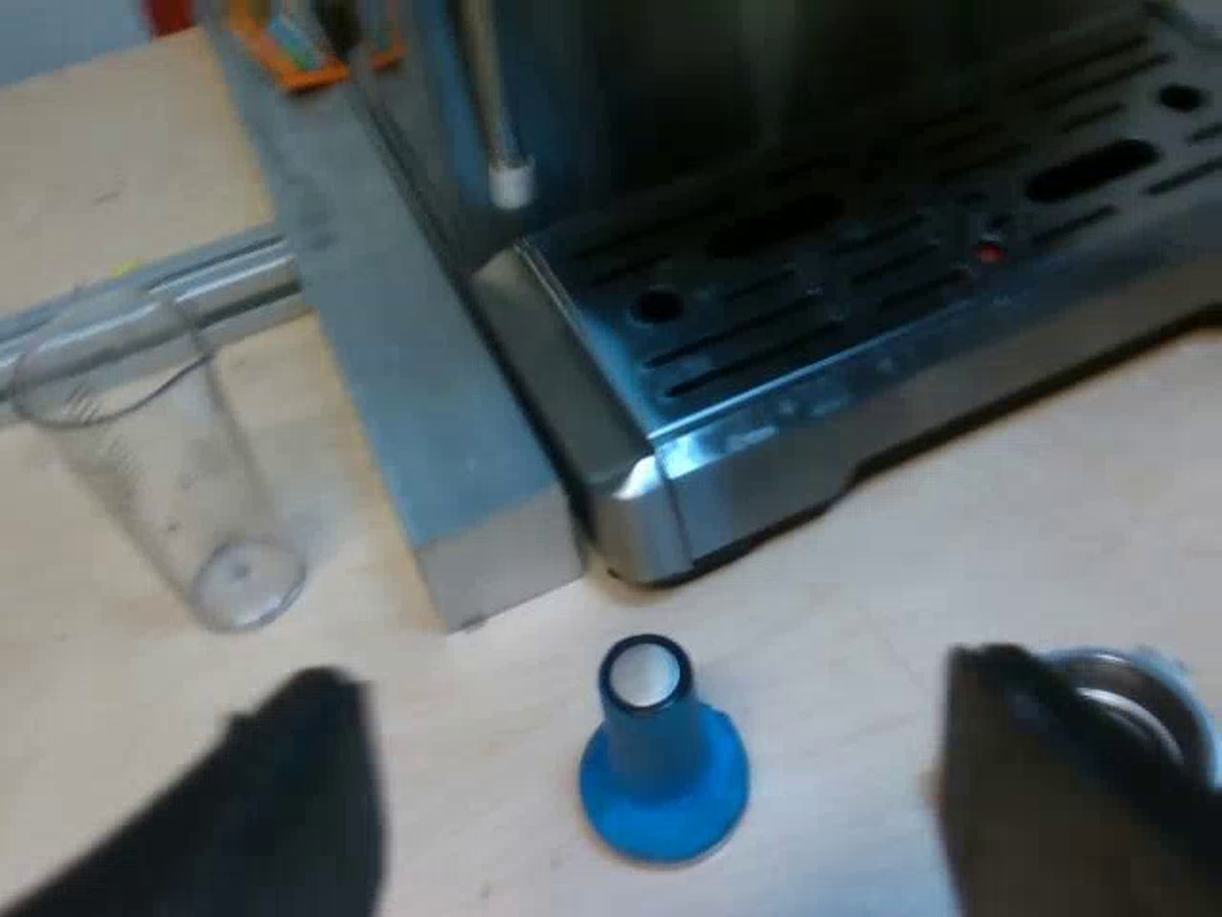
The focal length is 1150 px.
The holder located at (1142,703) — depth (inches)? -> 12.7 in
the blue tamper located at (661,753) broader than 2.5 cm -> Yes
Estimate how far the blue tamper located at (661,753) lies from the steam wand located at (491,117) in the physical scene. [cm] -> 21.9 cm
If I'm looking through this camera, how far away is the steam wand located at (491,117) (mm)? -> 389 mm
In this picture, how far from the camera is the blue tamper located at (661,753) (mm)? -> 304 mm
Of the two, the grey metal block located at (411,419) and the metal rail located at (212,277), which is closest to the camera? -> The grey metal block
